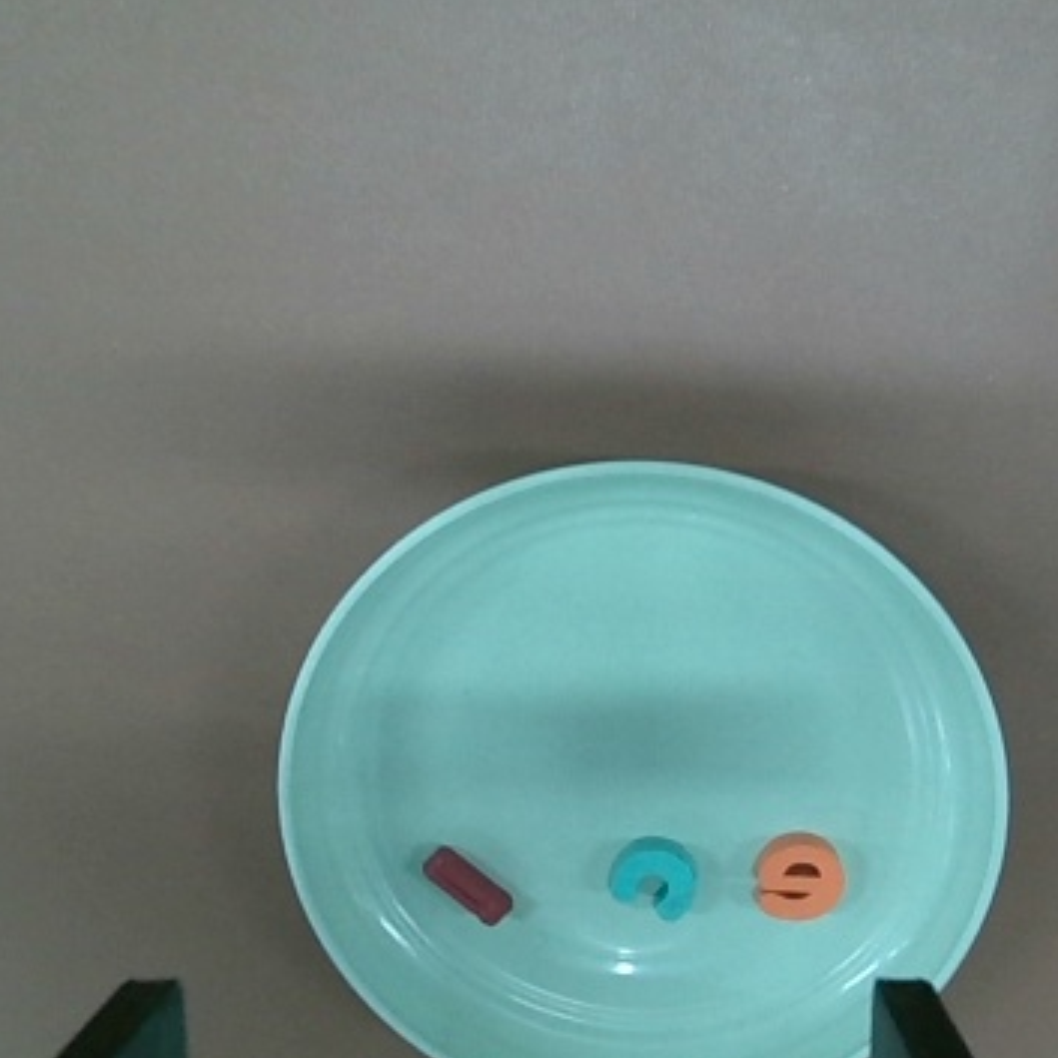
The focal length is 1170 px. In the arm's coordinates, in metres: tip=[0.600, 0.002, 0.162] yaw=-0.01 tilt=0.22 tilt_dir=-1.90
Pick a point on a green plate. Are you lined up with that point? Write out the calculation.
Green plate: at (612, 654)
Where the gripper would land: (609, 614)
Gap right in the image ≈ 0.001 m
Gap up in the image ≈ -0.012 m
Image right, in the arm's axes = (cos(yaw), sin(yaw)) = (cos(-0.01), sin(-0.01)) = (1.000, -0.010)
Image up, in the arm's axes = (-sin(yaw), cos(yaw)) = (0.010, 1.000)
Move = gap right × image right + gap up × image up = 0.001 × (1.000, -0.010) + (-0.012) × (0.010, 1.000) = (0.001, -0.012) m
New position = tip + move = (0.600, 0.002) + (0.001, -0.012) = (0.601, -0.010) m
Length of the move = √(0.001² + (-0.012)²) = 0.012 m
Lined up (within 0.02 m)? 0.012 < 0.02, so yes
